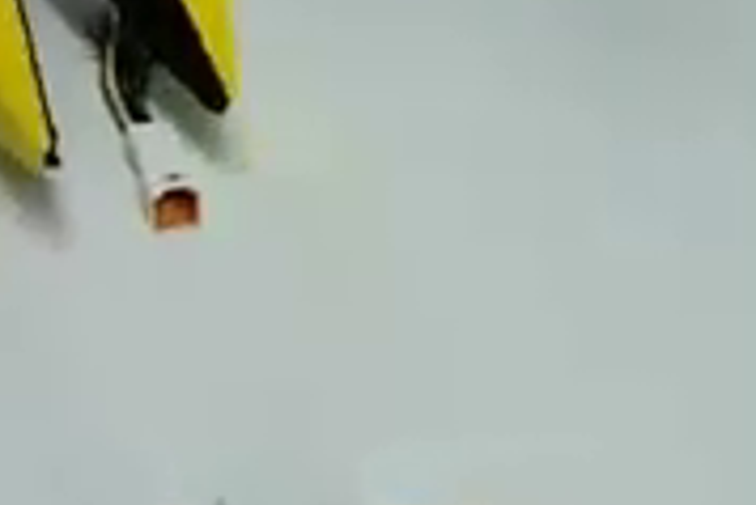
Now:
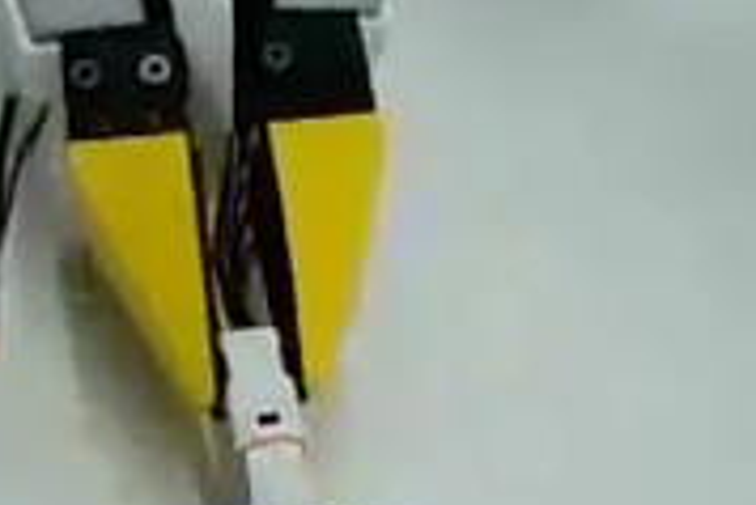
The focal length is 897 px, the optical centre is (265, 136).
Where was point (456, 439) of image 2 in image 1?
[198, 202]
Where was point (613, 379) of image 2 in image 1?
[356, 138]
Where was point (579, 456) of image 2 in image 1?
[325, 203]
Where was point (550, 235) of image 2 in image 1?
[287, 32]
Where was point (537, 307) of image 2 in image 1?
[275, 89]
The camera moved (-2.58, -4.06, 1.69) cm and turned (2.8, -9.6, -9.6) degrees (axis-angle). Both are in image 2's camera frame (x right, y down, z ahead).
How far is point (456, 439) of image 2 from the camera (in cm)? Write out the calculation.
In image 1: (198, 202)
Lens distortion: too large to triangulate
Depth by eye ~ 18.2 cm
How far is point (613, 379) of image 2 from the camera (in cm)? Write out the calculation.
In image 1: (356, 138)
Lens distortion: too large to triangulate
Depth by eye ~ 19.9 cm
